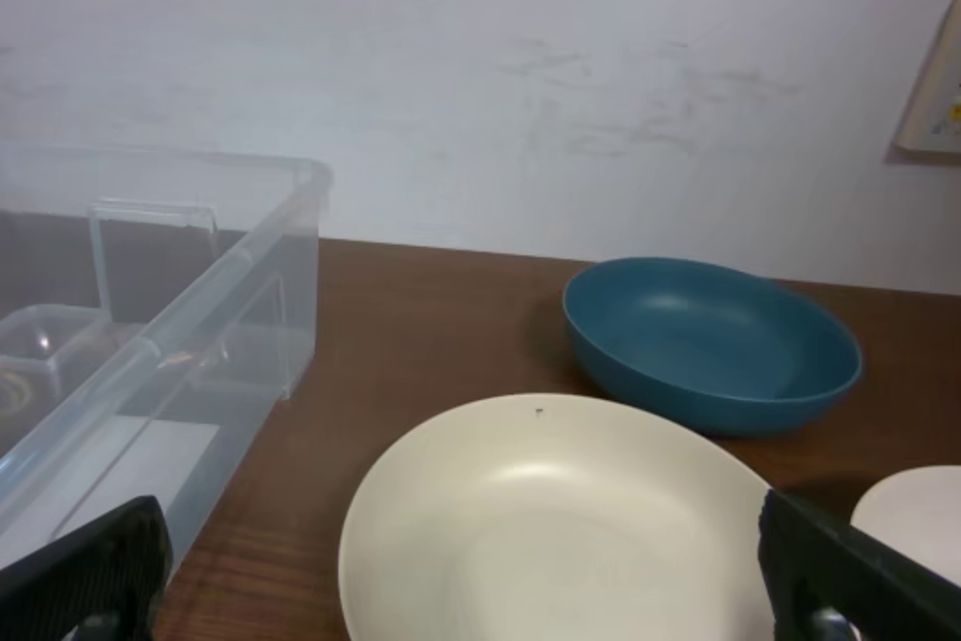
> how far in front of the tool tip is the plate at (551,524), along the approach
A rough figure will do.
6 inches.
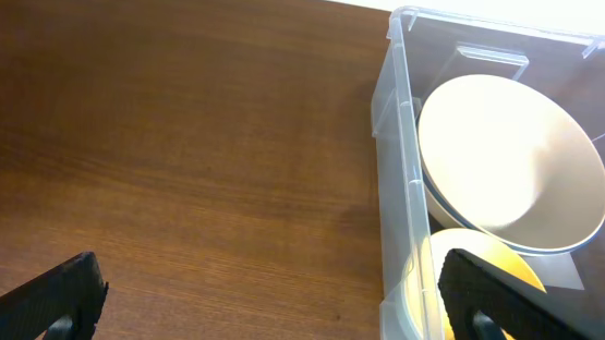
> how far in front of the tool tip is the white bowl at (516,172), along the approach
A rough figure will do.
11 inches.
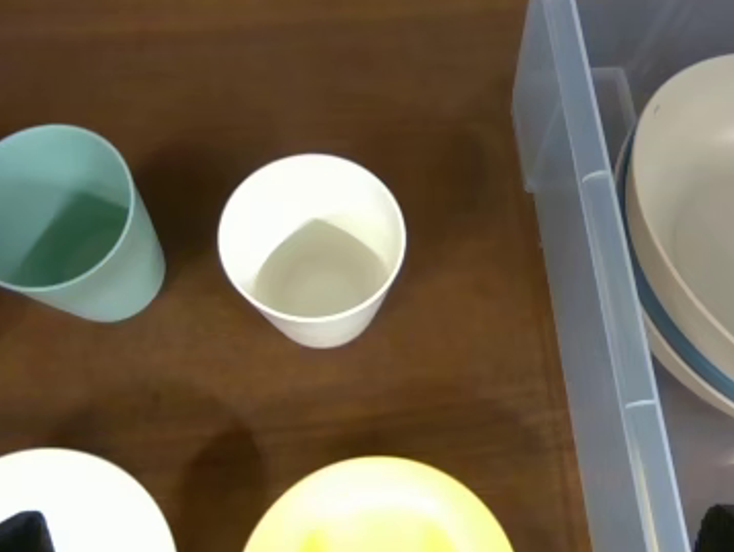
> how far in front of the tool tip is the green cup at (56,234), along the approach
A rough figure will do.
10 inches.
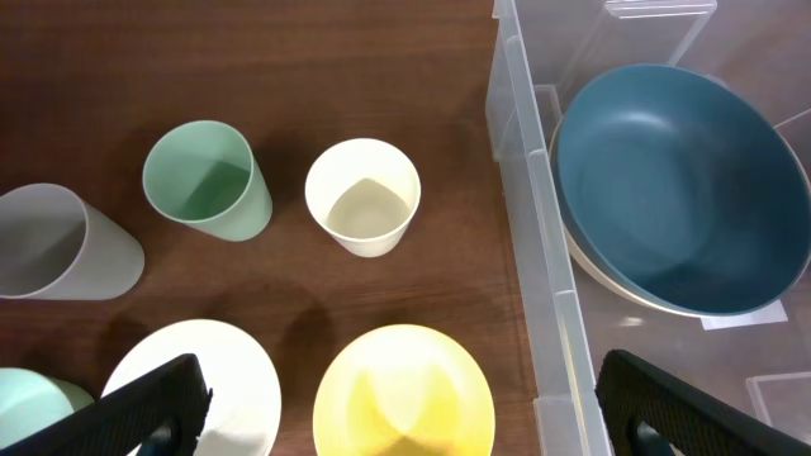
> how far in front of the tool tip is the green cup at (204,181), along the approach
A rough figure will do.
10 inches.
